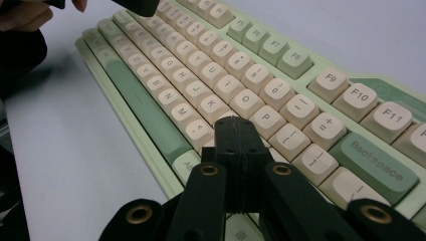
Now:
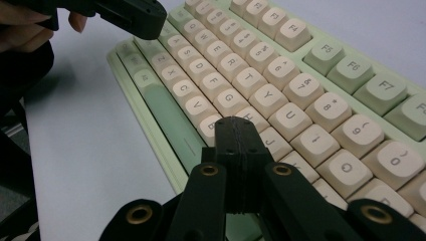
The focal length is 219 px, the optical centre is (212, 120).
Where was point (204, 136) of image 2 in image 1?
[150, 90]
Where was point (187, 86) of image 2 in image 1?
[139, 58]
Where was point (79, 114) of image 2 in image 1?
[53, 92]
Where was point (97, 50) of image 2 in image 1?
[68, 41]
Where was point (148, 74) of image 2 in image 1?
[109, 52]
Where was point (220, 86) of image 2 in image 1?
[164, 56]
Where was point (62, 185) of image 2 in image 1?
[38, 146]
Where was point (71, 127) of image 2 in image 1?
[45, 102]
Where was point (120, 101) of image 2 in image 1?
[88, 80]
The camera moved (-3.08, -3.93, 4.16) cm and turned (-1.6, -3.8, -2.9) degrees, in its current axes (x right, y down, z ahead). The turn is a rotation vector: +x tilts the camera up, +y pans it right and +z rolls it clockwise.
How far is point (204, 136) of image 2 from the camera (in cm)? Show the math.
Match in image 1: (150, 90)
Lens distortion: small
Without the rotation = (150, 90) rotated by (1.6, 3.8, 2.9) degrees = (167, 82)
Disparity in y = 82 - 136 = -54 px
Pixels from centre = 82 - 120 = -38 px
Depth = (focal length * move down - pixels from centre * move ahead) / disparity = (219 * (-3.93) - (-38) * 4.16) / (-54) = (-860.67 - (-158.08)) / (-54) = -702.59 / (-54) = 13.0 cm
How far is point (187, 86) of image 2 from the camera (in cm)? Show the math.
Match in image 1: (139, 58)
Lens distortion: small
Without the rotation = (139, 58) rotated by (1.6, 3.8, 2.9) degrees = (158, 49)
Disparity in y = 49 - 86 = -37 px
Pixels from centre = 49 - 120 = -71 px
Depth = (focal length * move down - pixels from centre * move ahead) / disparity = (219 * (-3.93) - (-71) * 4.16) / (-37) = (-860.67 - (-295.36)) / (-37) = -565.31 / (-37) = 15.3 cm
